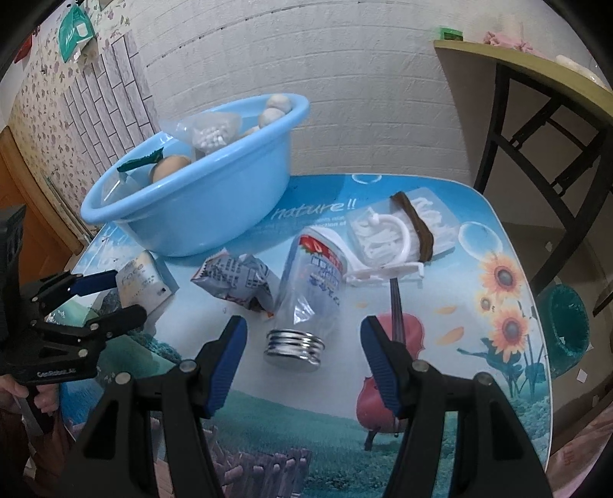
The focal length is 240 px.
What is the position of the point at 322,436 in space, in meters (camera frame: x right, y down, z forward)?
(0.010, 0.095, 0.100)

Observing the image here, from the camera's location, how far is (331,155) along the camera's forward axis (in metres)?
0.702

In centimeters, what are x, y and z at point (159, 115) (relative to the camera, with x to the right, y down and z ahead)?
(-51.8, -51.2, 61.0)

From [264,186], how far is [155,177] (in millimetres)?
112

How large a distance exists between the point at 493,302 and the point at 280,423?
16.5 centimetres

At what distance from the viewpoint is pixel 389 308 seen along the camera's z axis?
0.146m

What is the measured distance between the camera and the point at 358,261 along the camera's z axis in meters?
0.155

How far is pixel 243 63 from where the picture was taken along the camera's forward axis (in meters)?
0.482

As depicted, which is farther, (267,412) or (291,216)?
(291,216)

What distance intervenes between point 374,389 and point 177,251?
7.26 inches

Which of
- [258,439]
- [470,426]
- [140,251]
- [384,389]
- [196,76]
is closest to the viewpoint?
[470,426]

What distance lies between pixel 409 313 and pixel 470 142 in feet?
2.435

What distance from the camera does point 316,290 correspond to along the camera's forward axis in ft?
0.411

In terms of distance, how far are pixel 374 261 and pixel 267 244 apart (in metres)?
0.096

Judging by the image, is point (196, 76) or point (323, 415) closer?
point (323, 415)

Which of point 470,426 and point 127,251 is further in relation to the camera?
point 127,251

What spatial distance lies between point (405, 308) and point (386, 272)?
0.103 ft

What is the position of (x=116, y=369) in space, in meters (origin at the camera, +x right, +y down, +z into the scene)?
(-0.160, 0.095, 0.135)

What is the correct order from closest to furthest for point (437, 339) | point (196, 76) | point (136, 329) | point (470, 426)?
point (470, 426), point (437, 339), point (136, 329), point (196, 76)

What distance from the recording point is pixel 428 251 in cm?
14.3

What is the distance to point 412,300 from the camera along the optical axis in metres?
0.146

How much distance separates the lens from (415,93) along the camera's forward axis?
0.486 m

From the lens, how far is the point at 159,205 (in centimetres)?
12.9
